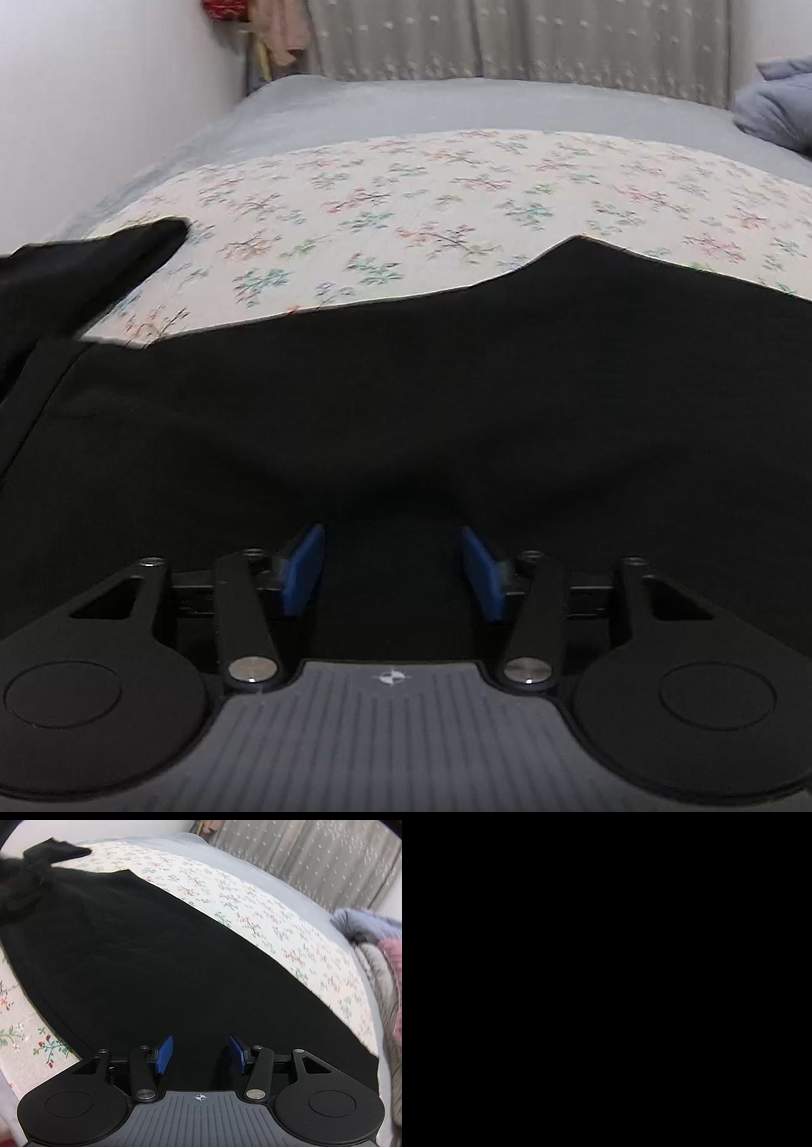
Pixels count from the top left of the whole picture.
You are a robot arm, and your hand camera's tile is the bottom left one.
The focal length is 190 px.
pixel x=252, y=978 distance from viewpoint (centimeters)	20.7
pixel x=245, y=938 observed depth (centimeters)	25.7
est. distance pixel x=245, y=938 to pixel x=117, y=845 (centimeters)	64.3
pixel x=117, y=845 or pixel x=204, y=835 nearer camera	pixel x=117, y=845
